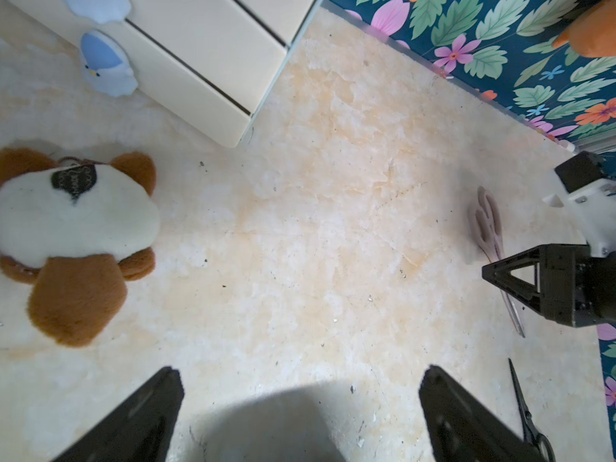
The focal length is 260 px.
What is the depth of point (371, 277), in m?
0.27
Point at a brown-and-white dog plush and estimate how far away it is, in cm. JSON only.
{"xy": [72, 220], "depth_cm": 13.2}
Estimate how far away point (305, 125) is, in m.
0.25
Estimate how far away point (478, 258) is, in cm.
36.2
